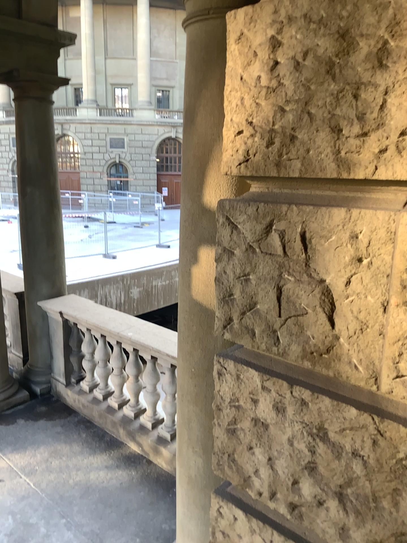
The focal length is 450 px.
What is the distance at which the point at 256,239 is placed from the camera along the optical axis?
4.24 feet

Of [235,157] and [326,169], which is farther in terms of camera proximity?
[235,157]

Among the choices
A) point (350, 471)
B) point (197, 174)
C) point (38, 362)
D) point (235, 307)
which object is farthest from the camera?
point (38, 362)

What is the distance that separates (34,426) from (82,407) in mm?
447

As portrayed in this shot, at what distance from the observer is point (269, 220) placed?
1.26 meters

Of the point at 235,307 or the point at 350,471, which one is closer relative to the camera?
the point at 350,471

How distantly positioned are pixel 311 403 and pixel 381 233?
0.52 metres

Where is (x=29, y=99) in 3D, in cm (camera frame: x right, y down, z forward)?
(-160, -153, 416)

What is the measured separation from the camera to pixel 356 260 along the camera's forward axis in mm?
1097

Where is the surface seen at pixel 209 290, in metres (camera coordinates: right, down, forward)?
(0.03, 0.11, 1.95)

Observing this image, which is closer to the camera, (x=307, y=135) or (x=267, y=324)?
(x=307, y=135)

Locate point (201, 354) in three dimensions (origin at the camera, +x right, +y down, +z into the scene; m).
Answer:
(-0.01, 0.41, 2.06)

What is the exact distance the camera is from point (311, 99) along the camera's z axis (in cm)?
112

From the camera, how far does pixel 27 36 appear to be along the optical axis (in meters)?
3.99

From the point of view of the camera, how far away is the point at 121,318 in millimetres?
3957

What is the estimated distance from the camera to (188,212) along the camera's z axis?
6.50 feet

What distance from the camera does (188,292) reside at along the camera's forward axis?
80.1 inches

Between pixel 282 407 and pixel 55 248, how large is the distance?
3.70 m

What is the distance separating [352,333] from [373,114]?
1.72 feet

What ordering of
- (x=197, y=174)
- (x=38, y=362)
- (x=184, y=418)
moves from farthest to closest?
(x=38, y=362) > (x=184, y=418) > (x=197, y=174)

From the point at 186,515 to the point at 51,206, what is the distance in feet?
10.5

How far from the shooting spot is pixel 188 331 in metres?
2.08

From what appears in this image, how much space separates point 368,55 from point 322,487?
113 centimetres
